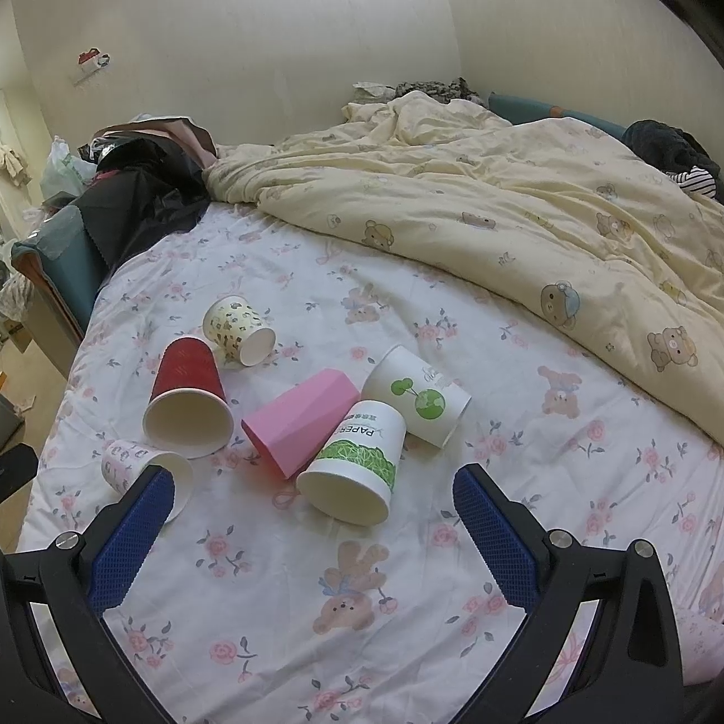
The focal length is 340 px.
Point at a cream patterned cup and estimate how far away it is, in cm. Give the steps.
Pixel: (238, 330)
Edge pixels: (211, 306), (263, 360)
Apparent size = √((263 − 211)² + (360 − 306)²) = 75 px
Physical size ≈ 9.2 cm
Depth = focal length × physical size ÷ apparent size = 340 × 9.2 ÷ 75 = 41.7 cm
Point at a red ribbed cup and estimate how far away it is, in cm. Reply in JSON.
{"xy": [187, 391], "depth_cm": 28.0}
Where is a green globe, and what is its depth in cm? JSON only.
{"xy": [423, 399], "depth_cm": 26.5}
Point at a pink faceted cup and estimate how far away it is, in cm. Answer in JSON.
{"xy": [298, 421], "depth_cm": 27.3}
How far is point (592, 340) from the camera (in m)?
0.281
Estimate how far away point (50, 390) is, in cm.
124.7
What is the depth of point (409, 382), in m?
0.272
